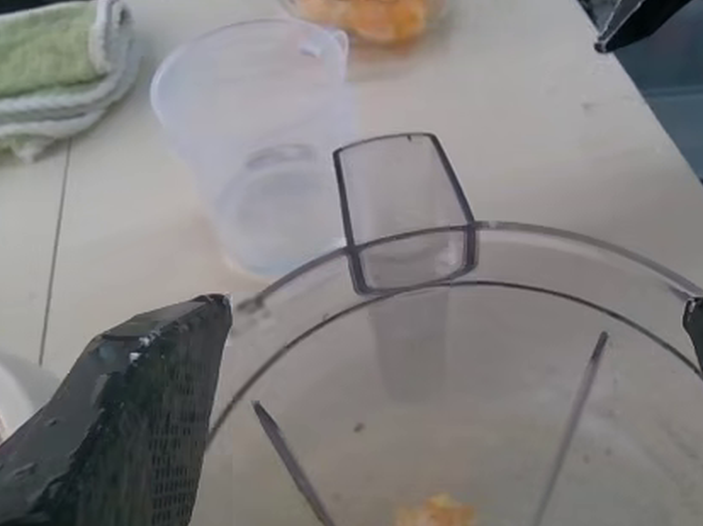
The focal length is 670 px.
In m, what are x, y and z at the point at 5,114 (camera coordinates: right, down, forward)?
(-0.234, -0.101, 0.468)

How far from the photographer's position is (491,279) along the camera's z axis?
16.3cm

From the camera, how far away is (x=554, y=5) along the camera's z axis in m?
0.53

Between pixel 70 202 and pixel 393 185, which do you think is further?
pixel 70 202

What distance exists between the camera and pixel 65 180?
0.45m

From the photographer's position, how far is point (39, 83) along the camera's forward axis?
47.6 centimetres

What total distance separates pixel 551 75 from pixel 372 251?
1.194ft

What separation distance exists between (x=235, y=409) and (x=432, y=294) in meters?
0.05

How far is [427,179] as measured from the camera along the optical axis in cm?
17.6

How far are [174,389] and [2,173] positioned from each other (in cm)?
44.5

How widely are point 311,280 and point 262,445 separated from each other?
4.5 centimetres

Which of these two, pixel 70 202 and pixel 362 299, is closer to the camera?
pixel 362 299

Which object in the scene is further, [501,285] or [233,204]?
[233,204]

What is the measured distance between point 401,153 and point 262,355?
69 millimetres

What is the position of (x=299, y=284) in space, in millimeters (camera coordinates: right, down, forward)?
(-12, 5, 156)

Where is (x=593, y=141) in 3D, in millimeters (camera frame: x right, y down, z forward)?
(155, -78, 422)

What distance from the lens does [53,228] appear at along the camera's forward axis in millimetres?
426

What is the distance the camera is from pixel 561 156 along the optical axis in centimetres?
41.6

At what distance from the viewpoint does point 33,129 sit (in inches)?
18.01

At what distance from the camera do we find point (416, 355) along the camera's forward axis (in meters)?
0.18

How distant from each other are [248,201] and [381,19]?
18.1 cm
